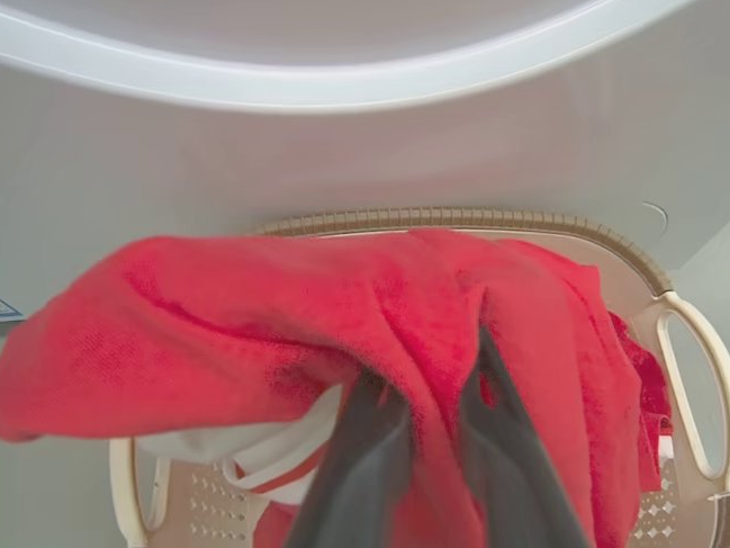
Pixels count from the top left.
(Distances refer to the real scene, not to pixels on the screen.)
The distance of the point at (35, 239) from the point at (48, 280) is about 1.7 inches.
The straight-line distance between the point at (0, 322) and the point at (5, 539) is 5.5 inches.
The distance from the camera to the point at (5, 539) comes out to 13.6 inches.
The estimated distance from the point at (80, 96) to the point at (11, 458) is 10.0 inches.
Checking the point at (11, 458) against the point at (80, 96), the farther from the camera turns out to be the point at (11, 458).
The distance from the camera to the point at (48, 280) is 13.7 inches.
